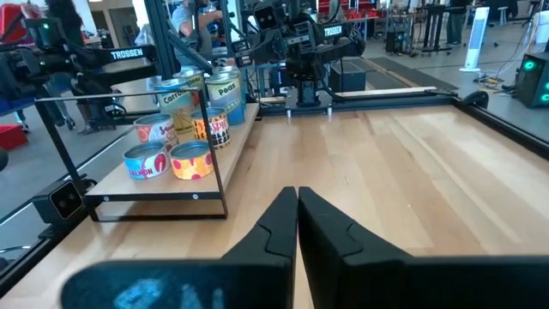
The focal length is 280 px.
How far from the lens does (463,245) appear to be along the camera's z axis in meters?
0.302

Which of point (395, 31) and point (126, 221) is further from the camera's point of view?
point (395, 31)

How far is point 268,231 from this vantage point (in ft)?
0.225

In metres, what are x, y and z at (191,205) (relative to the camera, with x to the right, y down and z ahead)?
(-0.124, 0.079, 0.418)

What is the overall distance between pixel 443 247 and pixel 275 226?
0.308m

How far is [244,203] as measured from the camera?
410 millimetres

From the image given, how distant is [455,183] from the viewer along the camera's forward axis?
0.407m

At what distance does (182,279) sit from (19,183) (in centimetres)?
301.5

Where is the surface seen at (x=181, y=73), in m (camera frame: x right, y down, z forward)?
(-0.217, -0.186, 0.649)

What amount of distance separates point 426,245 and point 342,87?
2161 mm

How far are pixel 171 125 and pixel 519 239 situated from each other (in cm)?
50.7

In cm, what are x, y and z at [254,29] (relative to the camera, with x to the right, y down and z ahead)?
(-4.6, -28.1, 63.2)

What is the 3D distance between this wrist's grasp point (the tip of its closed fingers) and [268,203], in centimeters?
30.2

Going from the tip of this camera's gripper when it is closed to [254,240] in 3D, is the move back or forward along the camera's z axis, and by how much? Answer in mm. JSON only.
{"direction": "back", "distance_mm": 45}

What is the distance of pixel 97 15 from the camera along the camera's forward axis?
3.482m

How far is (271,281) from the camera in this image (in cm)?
3.4

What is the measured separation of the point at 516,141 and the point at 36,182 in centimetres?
292.6

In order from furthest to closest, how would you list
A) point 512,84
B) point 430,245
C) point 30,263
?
point 512,84 > point 30,263 > point 430,245

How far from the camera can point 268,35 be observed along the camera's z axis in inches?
21.81

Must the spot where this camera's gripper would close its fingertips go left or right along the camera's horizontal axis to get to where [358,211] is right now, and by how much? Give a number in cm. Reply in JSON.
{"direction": "right", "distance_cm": 10.1}

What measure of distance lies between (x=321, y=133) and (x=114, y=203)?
16.57 inches

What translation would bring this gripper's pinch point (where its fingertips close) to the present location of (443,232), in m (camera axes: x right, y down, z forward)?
(0.188, 0.074, 0.214)

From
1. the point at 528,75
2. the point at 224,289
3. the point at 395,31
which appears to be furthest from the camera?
the point at 395,31

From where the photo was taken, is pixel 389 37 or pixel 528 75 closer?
pixel 528 75

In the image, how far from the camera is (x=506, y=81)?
11.832ft

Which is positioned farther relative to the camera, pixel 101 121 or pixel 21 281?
pixel 101 121

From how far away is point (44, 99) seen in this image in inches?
13.05
